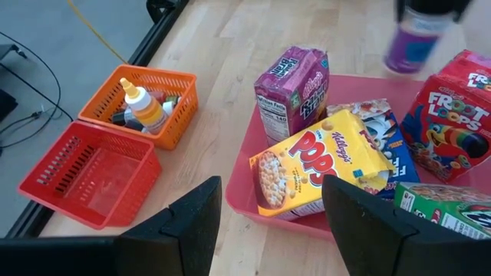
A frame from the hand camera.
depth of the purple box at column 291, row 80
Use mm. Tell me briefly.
About 230 mm from the camera.

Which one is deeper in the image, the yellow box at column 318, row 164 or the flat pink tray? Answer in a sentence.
It would be the flat pink tray.

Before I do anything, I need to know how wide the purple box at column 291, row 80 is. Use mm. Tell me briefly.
Just about 80 mm.

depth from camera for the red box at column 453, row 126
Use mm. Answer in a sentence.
I'd say 221 mm.

